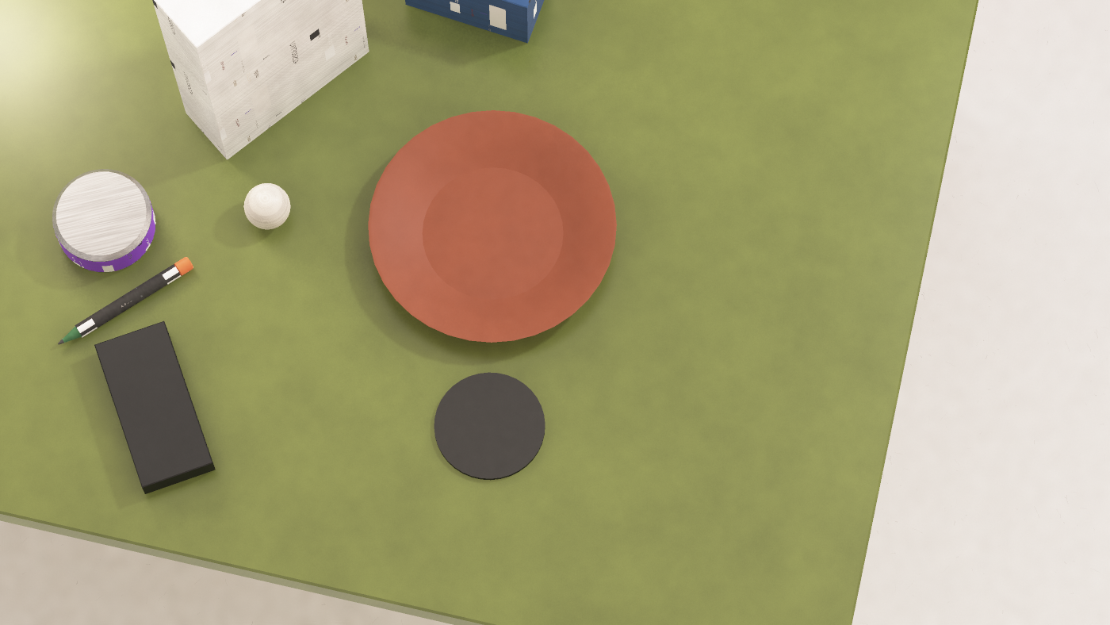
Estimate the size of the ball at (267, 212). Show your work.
Real size ~ 3.9 cm
Edges: (267, 183), (267, 228)
Apparent size = 228 - 183 = 45 px
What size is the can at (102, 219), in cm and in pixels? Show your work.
Real size ~ 8.9 cm
Edges: (87, 172), (119, 269)
Apparent size = sqrt((119 - 87)**2 + (269 - 172)**2) = 102 px
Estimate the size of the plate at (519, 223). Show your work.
Real size ~ 21.2 cm
Edges: (368, 236), (615, 216)
Apparent size = sqrt((615 - 368)**2 + (236 - 216)**2) = 248 px
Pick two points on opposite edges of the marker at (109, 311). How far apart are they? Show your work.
Real size ~ 13.2 cm
Edges: (58, 344), (190, 262)
Apparent size = sqrt((190 - 58)**2 + (344 - 262)**2) = 155 px
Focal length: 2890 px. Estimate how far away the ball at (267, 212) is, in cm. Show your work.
Depth = focal length * real size / apparent size = 2890 * 3.9 / 45 = 250.5 cm
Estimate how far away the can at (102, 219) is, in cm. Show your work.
Depth = focal length * real size / apparent size = 2890 * 8.9 / 102 = 252.2 cm
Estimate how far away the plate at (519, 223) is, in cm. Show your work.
Depth = focal length * real size / apparent size = 2890 * 21.2 / 248 = 247.0 cm
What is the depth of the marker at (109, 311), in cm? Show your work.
Depth = focal length * real size / apparent size = 2890 * 13.2 / 155 = 246.1 cm
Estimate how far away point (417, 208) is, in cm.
250.3
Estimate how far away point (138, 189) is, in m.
2.478
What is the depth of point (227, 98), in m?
2.423
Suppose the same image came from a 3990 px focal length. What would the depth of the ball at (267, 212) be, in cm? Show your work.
Depth = focal length * real size / apparent size = 3990 * 3.9 / 45 = 345.8 cm
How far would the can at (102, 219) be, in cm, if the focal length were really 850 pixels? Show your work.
Depth = focal length * real size / apparent size = 850 * 8.9 / 102 = 74.2 cm
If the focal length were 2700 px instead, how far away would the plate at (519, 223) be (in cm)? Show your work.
Depth = focal length * real size / apparent size = 2700 * 21.2 / 248 = 230.8 cm
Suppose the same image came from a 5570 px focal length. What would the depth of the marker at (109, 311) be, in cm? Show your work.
Depth = focal length * real size / apparent size = 5570 * 13.2 / 155 = 474.3 cm
